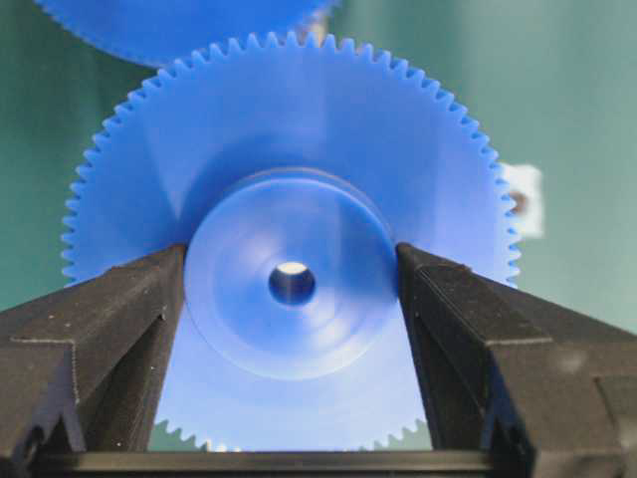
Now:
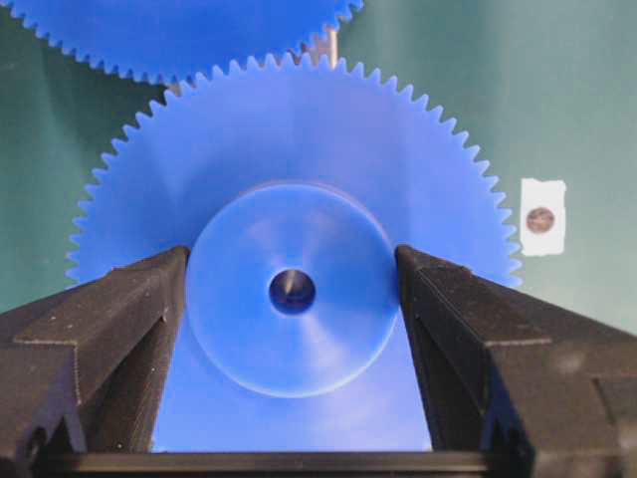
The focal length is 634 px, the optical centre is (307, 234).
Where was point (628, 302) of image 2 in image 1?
[603, 281]
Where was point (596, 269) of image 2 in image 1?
[572, 251]
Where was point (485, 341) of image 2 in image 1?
on the gripper
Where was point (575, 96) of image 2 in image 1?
[544, 93]
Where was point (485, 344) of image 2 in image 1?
on the gripper
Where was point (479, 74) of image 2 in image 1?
[457, 75]
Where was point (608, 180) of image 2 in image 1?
[578, 168]
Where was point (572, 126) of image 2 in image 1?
[542, 120]
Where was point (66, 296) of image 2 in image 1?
on the gripper
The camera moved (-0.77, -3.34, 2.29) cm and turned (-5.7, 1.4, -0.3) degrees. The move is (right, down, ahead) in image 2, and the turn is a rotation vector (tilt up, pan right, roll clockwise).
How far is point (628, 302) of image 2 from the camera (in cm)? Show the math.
Match in image 1: (603, 281)
Lens distortion: small
Without the rotation = (603, 281) rotated by (5.7, -1.4, 0.3) degrees = (584, 219)
Parallax in y = 219 - 302 = -83 px
Pixels from centre = 219 - 234 = -15 px
Depth = (focal length × move down - pixels from centre × move ahead) / parallax = (634 × (-3.34) - (-15) × 2.29) / (-83) = (-2117.56 - (-34.35)) / (-83) = -2083.21 / (-83) = 25.1 cm
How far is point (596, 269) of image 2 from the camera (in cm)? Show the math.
Match in image 1: (572, 251)
Lens distortion: small
Without the rotation = (572, 251) rotated by (5.7, -1.4, 0.3) degrees = (555, 189)
Parallax in y = 189 - 269 = -80 px
Pixels from centre = 189 - 234 = -45 px
Depth = (focal length × move down - pixels from centre × move ahead) / parallax = (634 × (-3.34) - (-45) × 2.29) / (-80) = (-2117.56 - (-103.05)) / (-80) = -2014.51 / (-80) = 25.2 cm
